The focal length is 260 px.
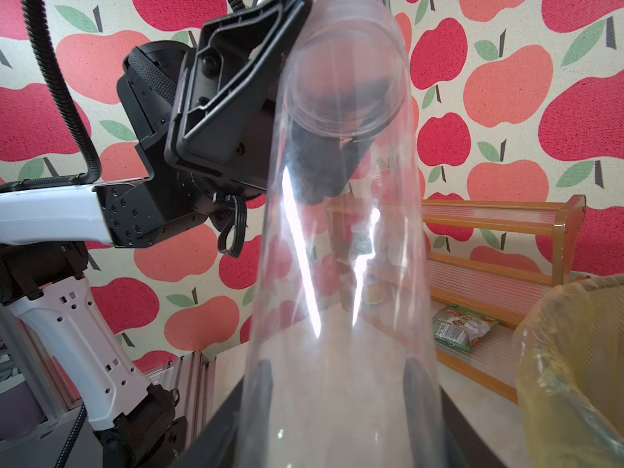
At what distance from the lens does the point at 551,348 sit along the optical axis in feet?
0.577

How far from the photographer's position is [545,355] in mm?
172

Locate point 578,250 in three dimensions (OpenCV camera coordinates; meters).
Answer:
(0.522, 0.031, 0.468)

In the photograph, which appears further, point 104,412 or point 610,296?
point 104,412

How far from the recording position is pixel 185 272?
2.380ft

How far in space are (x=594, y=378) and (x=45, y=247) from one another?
619mm

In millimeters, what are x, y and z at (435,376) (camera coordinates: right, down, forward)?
(34, 36, 70)

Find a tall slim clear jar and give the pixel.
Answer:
[342,243]

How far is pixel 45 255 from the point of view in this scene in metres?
0.344

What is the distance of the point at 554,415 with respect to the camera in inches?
6.15

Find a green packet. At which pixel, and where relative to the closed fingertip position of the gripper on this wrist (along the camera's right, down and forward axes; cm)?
[464,328], offset (31.2, 13.8, 43.2)

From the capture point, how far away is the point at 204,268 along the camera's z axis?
2.423 ft

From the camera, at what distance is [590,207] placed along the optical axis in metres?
0.437

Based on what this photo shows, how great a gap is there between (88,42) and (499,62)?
2.836ft

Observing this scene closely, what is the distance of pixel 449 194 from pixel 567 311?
1.877 feet

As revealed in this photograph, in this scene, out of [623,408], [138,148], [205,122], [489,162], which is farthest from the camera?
[489,162]

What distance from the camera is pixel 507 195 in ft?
1.883

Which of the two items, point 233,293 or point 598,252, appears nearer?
point 598,252

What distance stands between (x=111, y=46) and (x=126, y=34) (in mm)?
39
